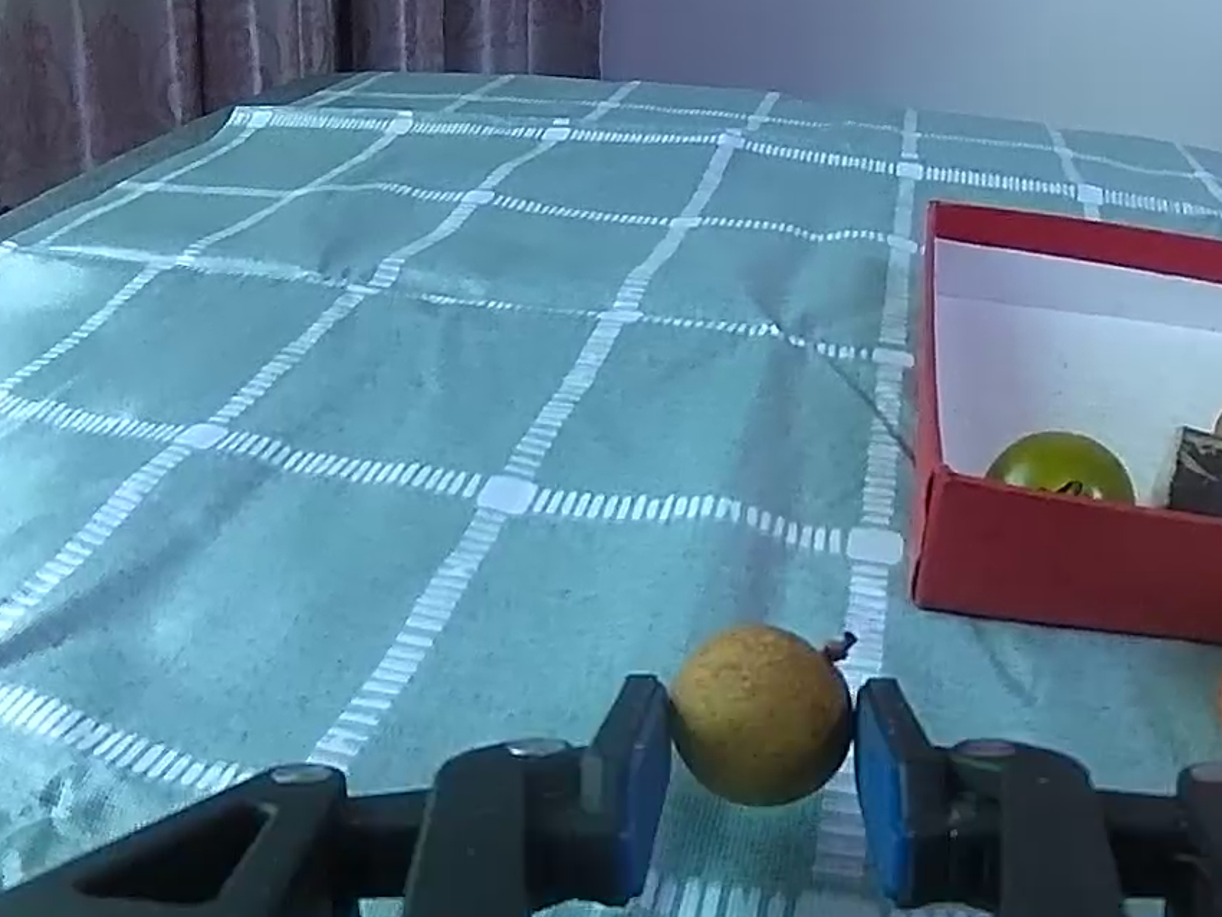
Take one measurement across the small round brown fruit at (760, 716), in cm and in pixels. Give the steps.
Physical size ≈ 2.6 cm
Endpoints: (759, 807), (763, 624)
Size in the image = √((763 − 759)² + (807 − 624)²) = 183 px
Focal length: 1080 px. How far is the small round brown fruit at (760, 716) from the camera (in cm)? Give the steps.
Distance from the camera = focal length × physical size ÷ size in the image = 1080 × 2.6 ÷ 183 = 15.3 cm
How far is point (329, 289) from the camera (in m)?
0.344
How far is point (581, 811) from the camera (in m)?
0.097
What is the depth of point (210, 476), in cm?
24.3
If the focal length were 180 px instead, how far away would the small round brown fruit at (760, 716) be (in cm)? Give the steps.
Distance from the camera = focal length × physical size ÷ size in the image = 180 × 2.6 ÷ 183 = 2.6 cm
